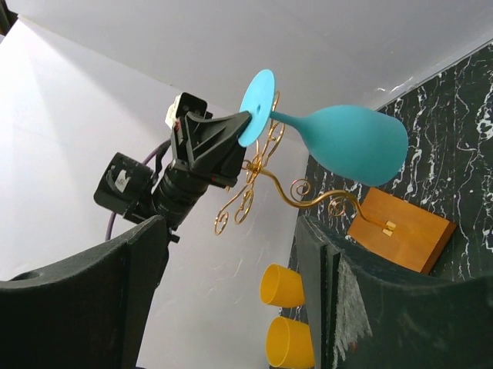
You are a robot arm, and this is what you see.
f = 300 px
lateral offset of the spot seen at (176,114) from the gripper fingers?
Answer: left: 3 inches
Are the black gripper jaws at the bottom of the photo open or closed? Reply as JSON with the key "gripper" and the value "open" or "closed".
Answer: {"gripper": "open"}
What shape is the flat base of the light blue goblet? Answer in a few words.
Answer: A round disc
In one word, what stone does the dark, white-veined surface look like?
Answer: Marble
